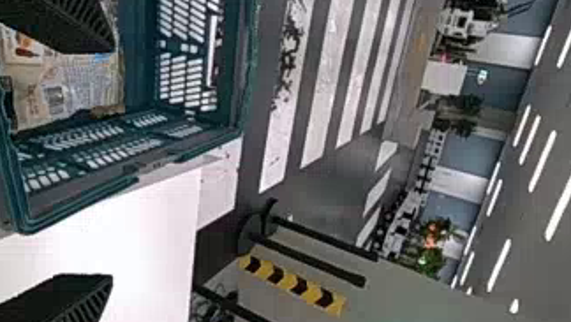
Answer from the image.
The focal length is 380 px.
What distance separates pixel [115, 139] from the camera? Answer: 0.42m.
How far are pixel [281, 271] and pixel [554, 182] from each other? Answer: 5.72m.
Depth comparison between pixel [244, 206] and pixel [554, 182]: which is farther? Answer: Pixel [554, 182].
Which one's nearer, pixel [177, 99] or pixel [323, 37]? Answer: Pixel [177, 99].
Pixel [300, 257] is less than 4m from camera, true? Answer: Yes.
